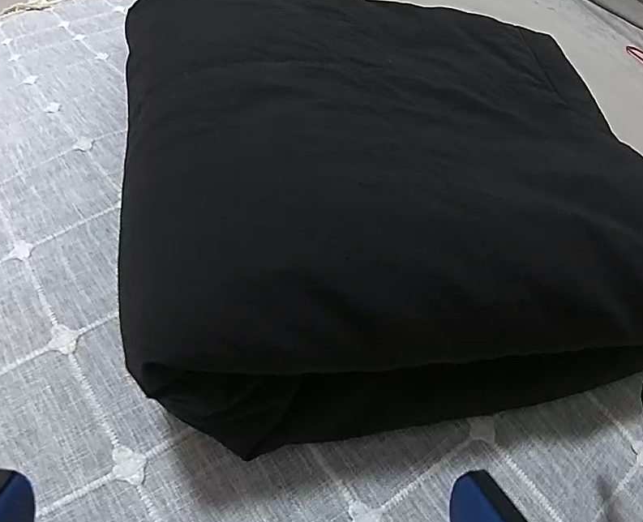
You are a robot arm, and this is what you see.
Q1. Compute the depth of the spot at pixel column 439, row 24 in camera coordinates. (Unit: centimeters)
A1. 30.1

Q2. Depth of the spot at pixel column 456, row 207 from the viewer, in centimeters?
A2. 17.1

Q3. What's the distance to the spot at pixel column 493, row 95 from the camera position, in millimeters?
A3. 252

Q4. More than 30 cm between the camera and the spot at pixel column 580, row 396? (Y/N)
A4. N

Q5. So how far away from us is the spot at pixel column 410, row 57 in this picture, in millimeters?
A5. 266

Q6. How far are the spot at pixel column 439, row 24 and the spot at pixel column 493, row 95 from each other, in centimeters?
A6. 8.2

